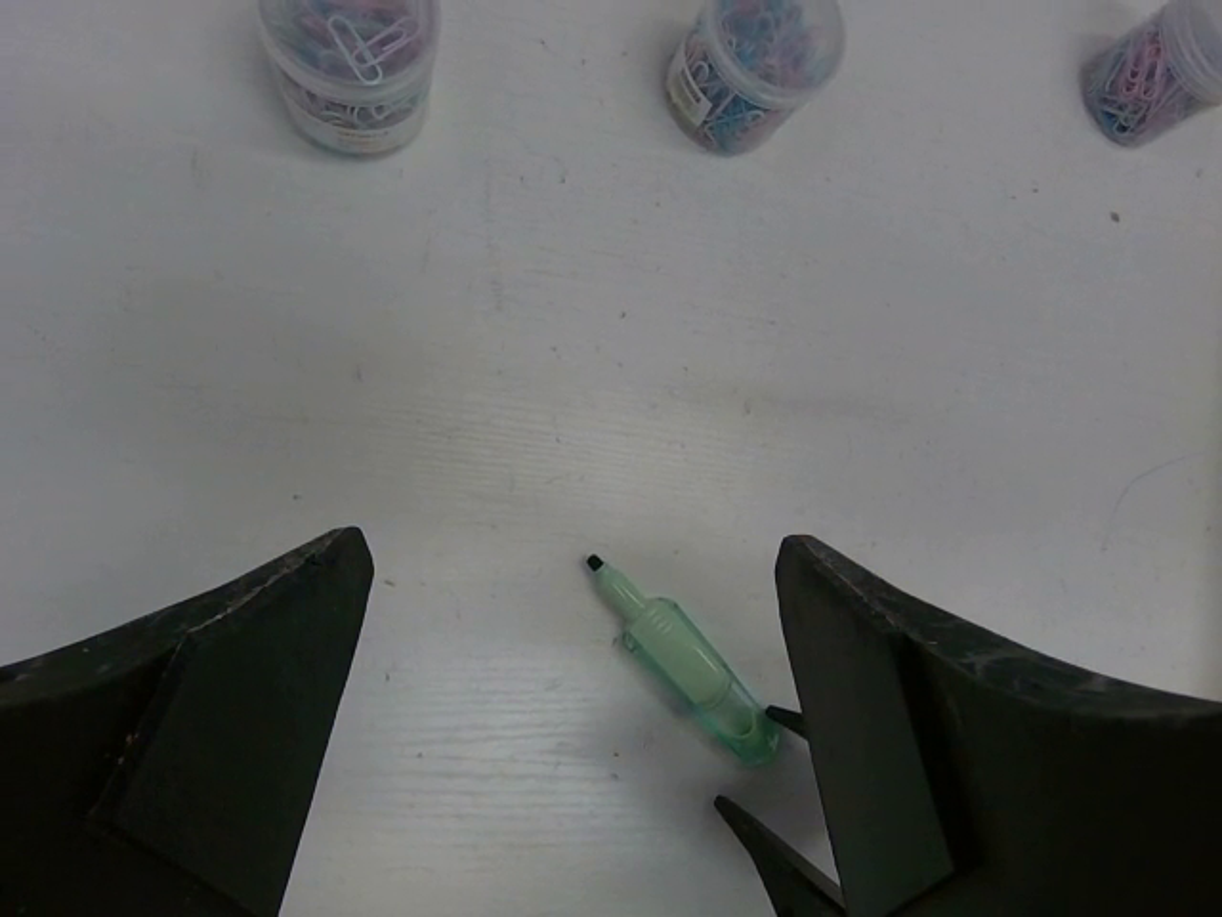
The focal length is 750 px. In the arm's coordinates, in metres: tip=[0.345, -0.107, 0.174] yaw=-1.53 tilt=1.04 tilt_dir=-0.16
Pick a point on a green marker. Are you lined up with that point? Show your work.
Green marker: at (669, 644)
Spot straight below the gripper: (461, 553)
Gap right in the picture: about 0.084 m
Gap up in the picture: about -0.036 m
Picture right, in the arm's axes = (cos(yaw), sin(yaw)) = (cos(-1.53), sin(-1.53)) = (0.041, -0.999)
Picture up, in the arm's axes = (-sin(yaw), cos(yaw)) = (0.999, 0.041)
Move = gap right * picture right + gap up * picture up = 0.084 * (0.041, -0.999) + (-0.036) * (0.999, 0.041) = (-0.033, -0.085) m
New position = tip + move = (0.345, -0.107) + (-0.033, -0.085) = (0.312, -0.192) m
Length of the move = sqrt((-0.033)^2 + (-0.085)^2) = 0.091 m
Lined up (within 0.02 m)? 0.091 >= 0.02, so no
